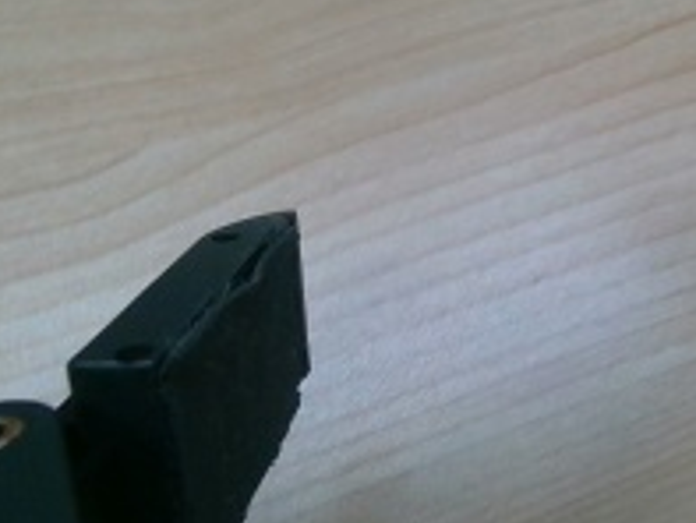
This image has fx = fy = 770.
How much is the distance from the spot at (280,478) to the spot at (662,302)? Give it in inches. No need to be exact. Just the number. 3
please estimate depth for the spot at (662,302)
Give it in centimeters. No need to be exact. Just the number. 13
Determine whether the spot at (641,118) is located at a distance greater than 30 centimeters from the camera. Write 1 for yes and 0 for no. 0
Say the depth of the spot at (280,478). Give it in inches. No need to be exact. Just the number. 5
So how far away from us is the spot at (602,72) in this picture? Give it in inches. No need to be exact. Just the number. 6
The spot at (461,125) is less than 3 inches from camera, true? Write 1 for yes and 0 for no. 0
